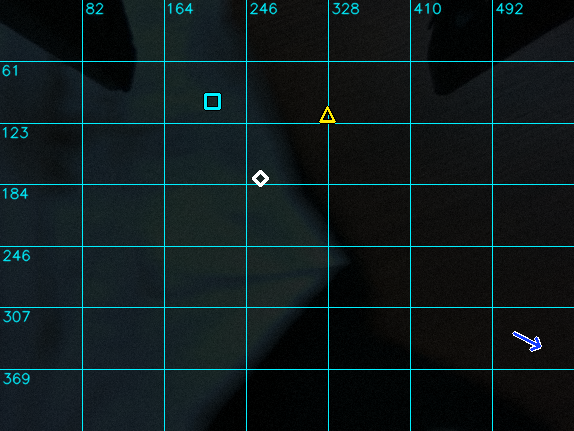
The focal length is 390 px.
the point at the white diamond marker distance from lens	169 millimetres
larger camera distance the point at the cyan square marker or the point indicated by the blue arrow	The point indicated by the blue arrow
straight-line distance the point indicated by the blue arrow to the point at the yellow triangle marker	166 millimetres
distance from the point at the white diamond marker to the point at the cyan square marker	38 millimetres
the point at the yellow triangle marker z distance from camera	174 millimetres
